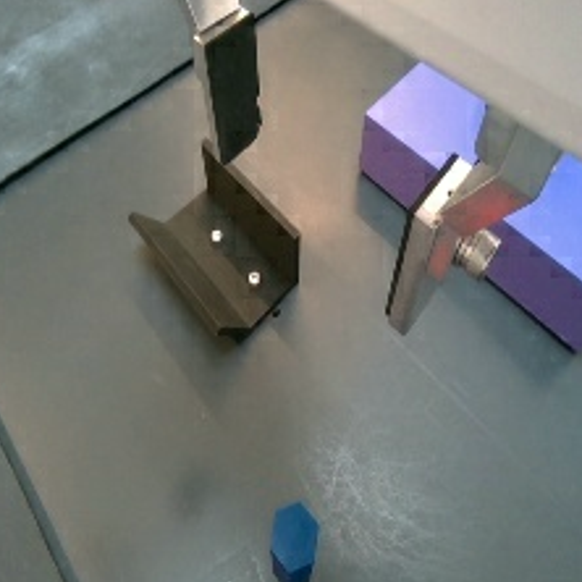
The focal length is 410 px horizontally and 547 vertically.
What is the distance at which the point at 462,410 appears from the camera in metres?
0.309

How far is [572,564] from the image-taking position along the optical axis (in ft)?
0.863

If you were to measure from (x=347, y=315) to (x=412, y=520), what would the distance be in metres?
0.128

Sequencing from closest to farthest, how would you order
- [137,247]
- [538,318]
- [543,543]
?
[543,543] → [538,318] → [137,247]

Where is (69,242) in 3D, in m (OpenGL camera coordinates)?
(-0.206, 0.034, -0.379)

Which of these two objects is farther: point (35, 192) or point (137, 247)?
point (35, 192)

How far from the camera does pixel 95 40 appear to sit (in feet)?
1.459

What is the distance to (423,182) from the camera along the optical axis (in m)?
0.363

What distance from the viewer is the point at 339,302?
0.351m

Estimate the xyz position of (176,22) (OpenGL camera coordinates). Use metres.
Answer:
(-0.136, 0.241, -0.489)

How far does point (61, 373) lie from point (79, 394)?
2.2cm

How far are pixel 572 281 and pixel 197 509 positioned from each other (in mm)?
298

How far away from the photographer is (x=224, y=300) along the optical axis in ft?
1.119

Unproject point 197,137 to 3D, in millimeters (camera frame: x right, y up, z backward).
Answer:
(-101, 124, -443)

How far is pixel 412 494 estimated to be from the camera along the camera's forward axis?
0.282m

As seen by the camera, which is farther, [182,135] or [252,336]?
[182,135]

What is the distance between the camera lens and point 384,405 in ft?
1.020

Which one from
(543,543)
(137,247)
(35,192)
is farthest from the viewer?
(35,192)

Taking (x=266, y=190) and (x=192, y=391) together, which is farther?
(x=266, y=190)

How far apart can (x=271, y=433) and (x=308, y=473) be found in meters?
0.034

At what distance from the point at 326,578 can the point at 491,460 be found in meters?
0.135

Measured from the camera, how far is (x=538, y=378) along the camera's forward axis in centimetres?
32.0

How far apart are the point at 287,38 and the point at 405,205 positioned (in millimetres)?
255
